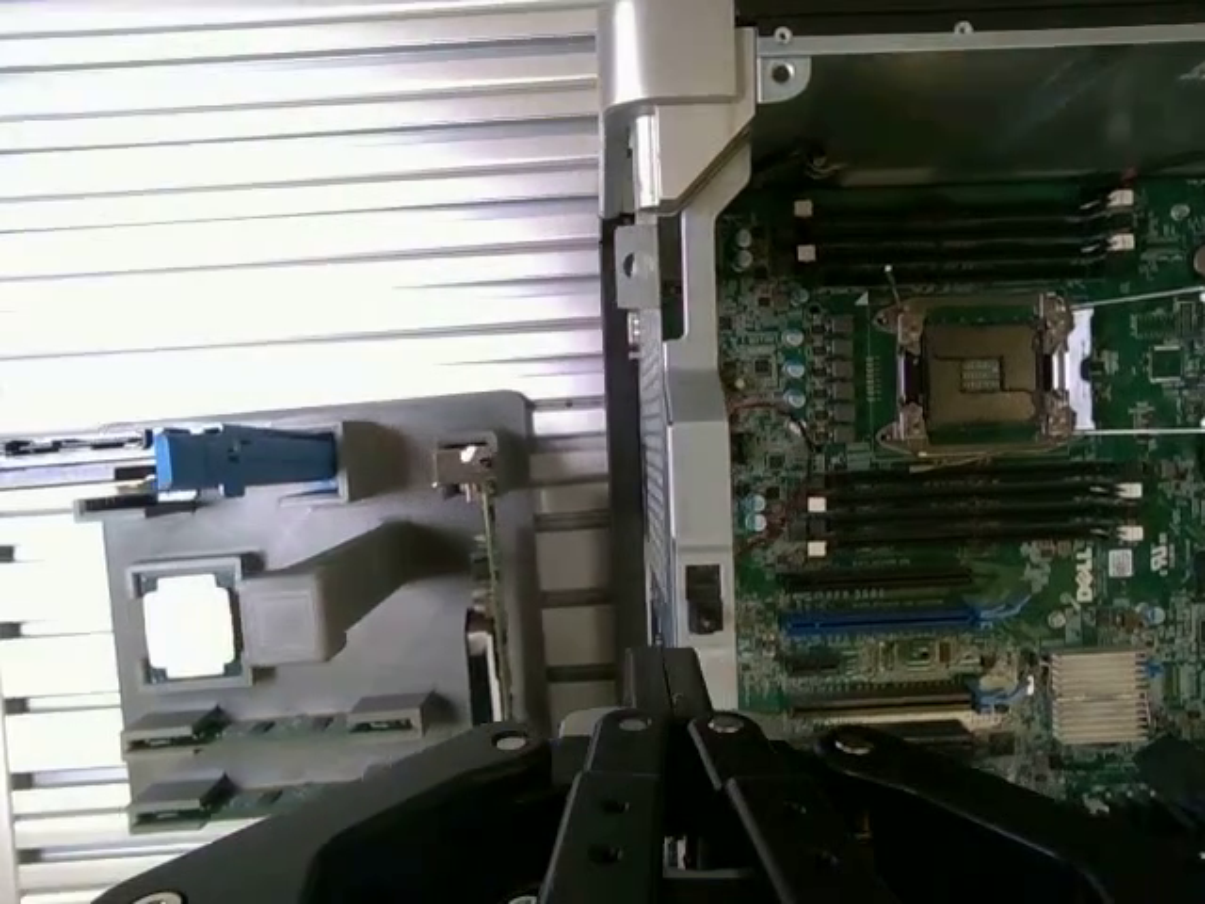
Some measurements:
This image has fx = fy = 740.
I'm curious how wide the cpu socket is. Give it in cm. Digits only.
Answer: 8.6
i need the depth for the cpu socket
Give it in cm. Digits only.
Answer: 35.5
